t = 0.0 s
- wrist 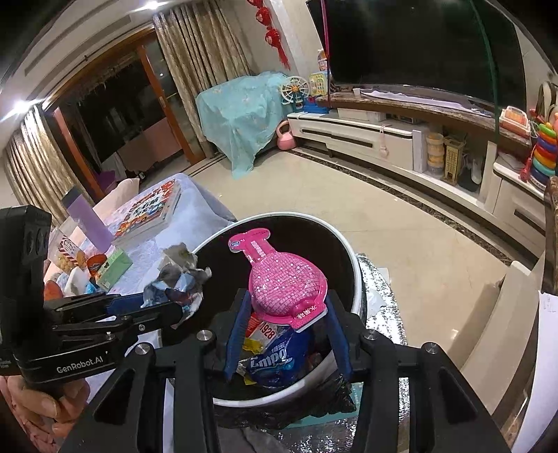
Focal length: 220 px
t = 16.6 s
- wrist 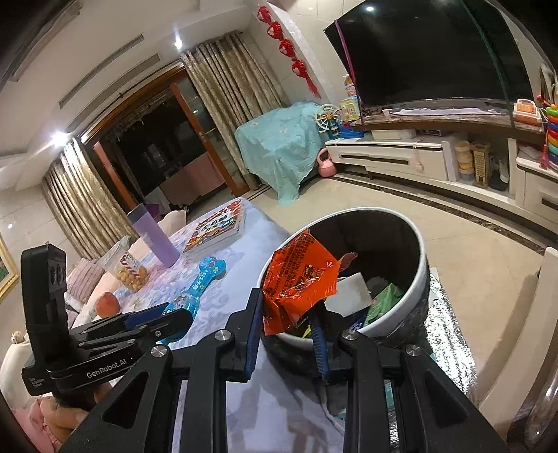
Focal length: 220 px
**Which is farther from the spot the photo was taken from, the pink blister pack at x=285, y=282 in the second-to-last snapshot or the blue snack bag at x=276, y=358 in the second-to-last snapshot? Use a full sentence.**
Comparing the pink blister pack at x=285, y=282 in the second-to-last snapshot with the blue snack bag at x=276, y=358 in the second-to-last snapshot, the object at greater depth is the blue snack bag.

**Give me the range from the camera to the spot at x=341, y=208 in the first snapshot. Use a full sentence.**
Measured from the camera, the spot at x=341, y=208 in the first snapshot is 1.038 m away.

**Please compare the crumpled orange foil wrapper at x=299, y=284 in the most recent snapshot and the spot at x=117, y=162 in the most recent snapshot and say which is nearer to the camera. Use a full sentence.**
Weighing the crumpled orange foil wrapper at x=299, y=284 in the most recent snapshot against the spot at x=117, y=162 in the most recent snapshot for camera distance, the nearer is the crumpled orange foil wrapper at x=299, y=284 in the most recent snapshot.

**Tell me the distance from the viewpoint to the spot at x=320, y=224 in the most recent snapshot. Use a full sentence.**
Relative to the camera, the spot at x=320, y=224 in the most recent snapshot sits at a depth of 0.312 m.

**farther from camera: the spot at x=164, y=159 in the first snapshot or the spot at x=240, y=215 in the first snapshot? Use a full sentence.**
Checking the spot at x=164, y=159 in the first snapshot against the spot at x=240, y=215 in the first snapshot, the farther from the camera turns out to be the spot at x=164, y=159 in the first snapshot.

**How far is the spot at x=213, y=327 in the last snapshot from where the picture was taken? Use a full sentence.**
The depth at the spot at x=213, y=327 in the last snapshot is 0.260 m.

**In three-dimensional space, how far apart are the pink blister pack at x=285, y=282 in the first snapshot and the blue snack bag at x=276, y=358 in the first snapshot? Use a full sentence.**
Measured in 3D, the distance from the pink blister pack at x=285, y=282 in the first snapshot to the blue snack bag at x=276, y=358 in the first snapshot is 0.145 m.

